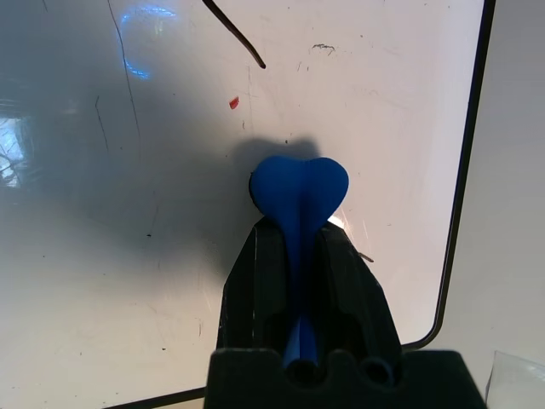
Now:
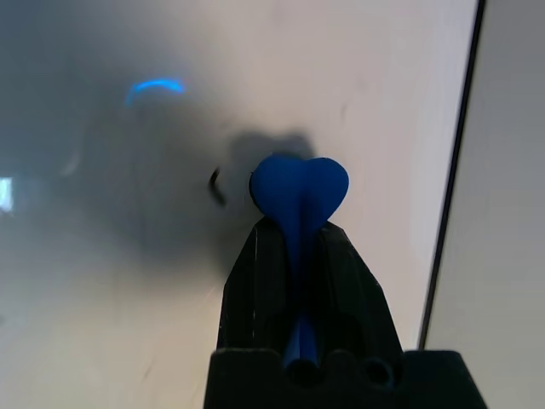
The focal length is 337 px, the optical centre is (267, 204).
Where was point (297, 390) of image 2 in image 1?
on the gripper
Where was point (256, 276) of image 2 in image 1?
on the gripper
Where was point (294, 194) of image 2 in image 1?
moved
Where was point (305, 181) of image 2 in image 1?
moved
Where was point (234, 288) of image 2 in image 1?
on the gripper
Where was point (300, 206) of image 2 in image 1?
moved
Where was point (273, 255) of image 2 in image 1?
on the gripper
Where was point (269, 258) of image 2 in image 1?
on the gripper
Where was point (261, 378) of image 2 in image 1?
on the gripper
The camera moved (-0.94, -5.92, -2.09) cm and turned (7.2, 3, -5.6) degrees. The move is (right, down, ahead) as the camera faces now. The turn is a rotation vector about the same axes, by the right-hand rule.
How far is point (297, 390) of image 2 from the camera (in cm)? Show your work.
In image 1: it moves with the camera, so can't triangulate
Depth ≈ 5.9 cm
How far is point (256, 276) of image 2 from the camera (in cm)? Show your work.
In image 1: it moves with the camera, so can't triangulate
Depth ≈ 8.9 cm
